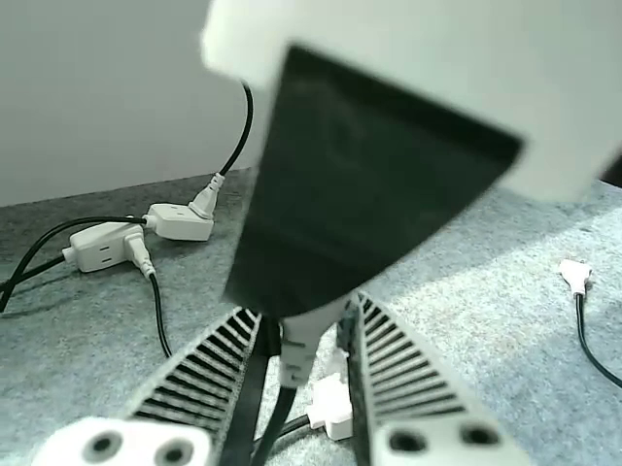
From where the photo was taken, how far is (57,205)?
1.369ft

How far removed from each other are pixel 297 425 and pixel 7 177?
347 millimetres

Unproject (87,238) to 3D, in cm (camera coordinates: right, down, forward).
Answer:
(-16.6, 0.4, 32.9)

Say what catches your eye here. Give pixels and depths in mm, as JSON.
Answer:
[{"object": "white two-prong plug", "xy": [296, 346], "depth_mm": 117}]

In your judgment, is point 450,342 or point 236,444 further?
point 450,342

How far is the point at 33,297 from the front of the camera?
31.1cm

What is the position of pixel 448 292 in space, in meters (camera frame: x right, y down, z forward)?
(0.111, 0.048, 0.355)

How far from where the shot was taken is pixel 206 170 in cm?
50.0

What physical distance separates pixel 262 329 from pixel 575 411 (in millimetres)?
247

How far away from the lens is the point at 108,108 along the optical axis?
1.358 ft

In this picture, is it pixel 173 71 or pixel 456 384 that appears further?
pixel 173 71

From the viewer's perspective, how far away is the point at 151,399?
0.085 metres

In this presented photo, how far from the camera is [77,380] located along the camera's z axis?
0.255 metres

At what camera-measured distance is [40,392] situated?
0.245 meters

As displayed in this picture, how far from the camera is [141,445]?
0.071 meters

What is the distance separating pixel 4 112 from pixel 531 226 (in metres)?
0.508

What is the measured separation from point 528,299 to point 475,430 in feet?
1.044

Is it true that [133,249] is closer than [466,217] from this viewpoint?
Yes
